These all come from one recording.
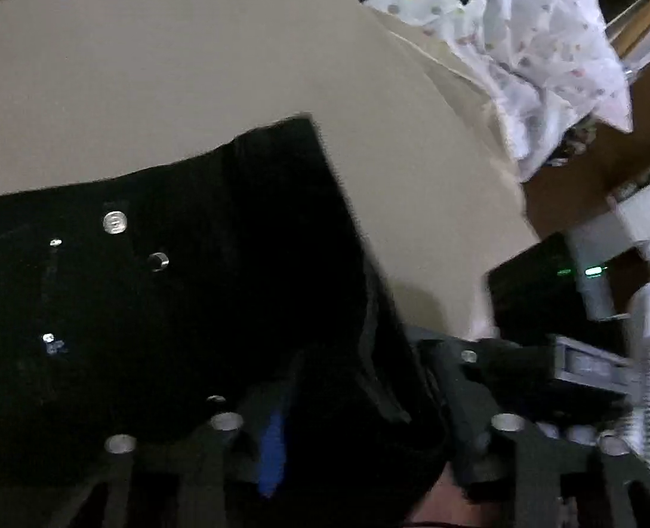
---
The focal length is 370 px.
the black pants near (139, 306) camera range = 14.0 cm
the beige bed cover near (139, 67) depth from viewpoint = 23.2 cm
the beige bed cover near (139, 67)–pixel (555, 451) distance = 32.6 cm
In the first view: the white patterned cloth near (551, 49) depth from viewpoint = 69.7 cm
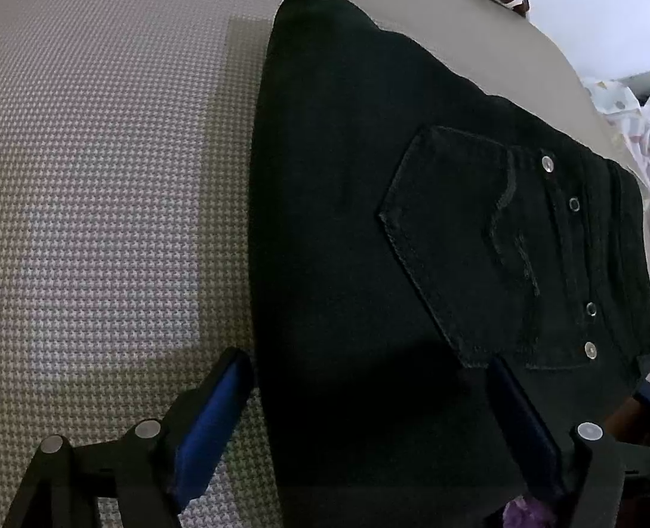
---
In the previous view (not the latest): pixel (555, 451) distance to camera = 6.6 cm
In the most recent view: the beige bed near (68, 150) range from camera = 11.3 cm
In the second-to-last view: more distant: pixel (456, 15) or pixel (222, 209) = pixel (456, 15)
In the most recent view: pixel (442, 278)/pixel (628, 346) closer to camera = pixel (442, 278)
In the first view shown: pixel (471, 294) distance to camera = 30.3 cm
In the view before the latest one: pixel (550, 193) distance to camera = 242.8 cm
